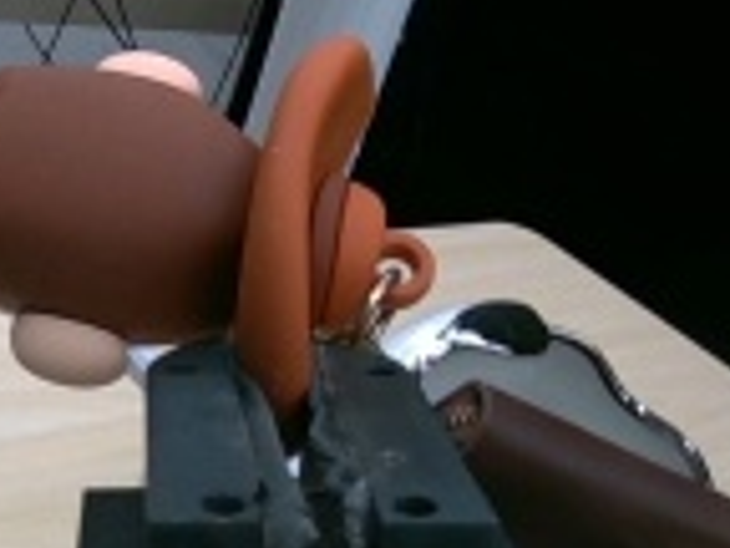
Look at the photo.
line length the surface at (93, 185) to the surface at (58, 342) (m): 0.015
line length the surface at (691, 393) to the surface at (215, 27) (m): 1.389
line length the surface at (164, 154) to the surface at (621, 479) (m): 0.239
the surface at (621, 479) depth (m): 0.310
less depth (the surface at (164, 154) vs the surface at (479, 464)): surface at (164, 154)
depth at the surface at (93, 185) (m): 0.095
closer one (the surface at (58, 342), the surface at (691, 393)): surface at (58, 342)
